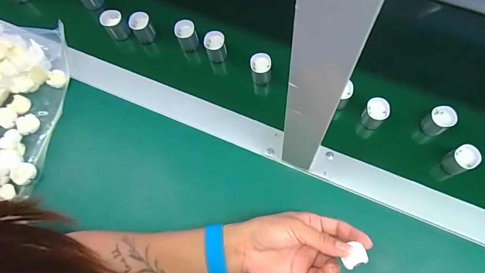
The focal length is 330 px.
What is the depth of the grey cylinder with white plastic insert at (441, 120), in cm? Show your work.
Edge pixels: (421, 130), (455, 110)
Real size ≈ 5.1 cm
Size in the image = √((455 - 421)² + (130 - 110)²) = 39 px
Depth = focal length · real size / size in the image = 330 · 5.1 / 39 = 43.2 cm
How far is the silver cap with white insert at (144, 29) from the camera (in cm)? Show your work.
Edge pixels: (134, 12), (149, 43)
Real size ≈ 5.3 cm
Size in the image = √((149 - 134)² + (43 - 12)²) = 34 px
Depth = focal length · real size / size in the image = 330 · 5.3 / 34 = 51.4 cm
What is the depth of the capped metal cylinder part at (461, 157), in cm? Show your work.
Edge pixels: (443, 171), (479, 150)
Real size ≈ 5.1 cm
Size in the image = √((479 - 443)² + (171 - 150)²) = 42 px
Depth = focal length · real size / size in the image = 330 · 5.1 / 42 = 40.1 cm
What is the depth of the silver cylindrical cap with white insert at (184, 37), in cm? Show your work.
Edge pixels: (181, 19), (191, 51)
Real size ≈ 5.0 cm
Size in the image = √((191 - 181)² + (51 - 19)²) = 34 px
Depth = focal length · real size / size in the image = 330 · 5.0 / 34 = 48.5 cm
